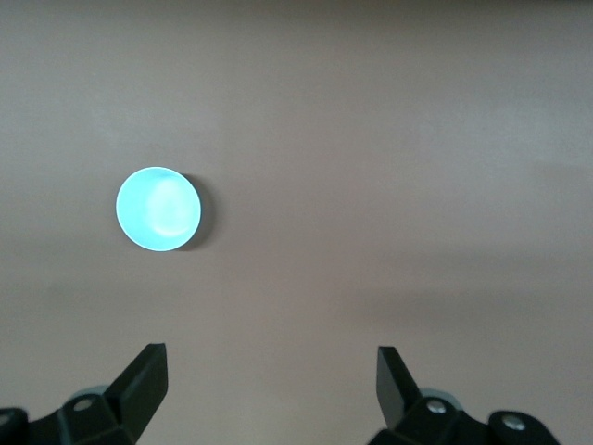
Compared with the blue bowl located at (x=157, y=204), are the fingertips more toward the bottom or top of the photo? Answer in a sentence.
The fingertips are closer to the bottom edge than the blue bowl located at (x=157, y=204).
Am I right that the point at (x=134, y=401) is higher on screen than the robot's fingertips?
No.
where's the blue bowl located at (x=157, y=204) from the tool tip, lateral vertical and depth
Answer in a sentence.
The three-part move needed to put the fingertips on the blue bowl is 19.9 cm left, 4.5 cm up and 38.9 cm forward.
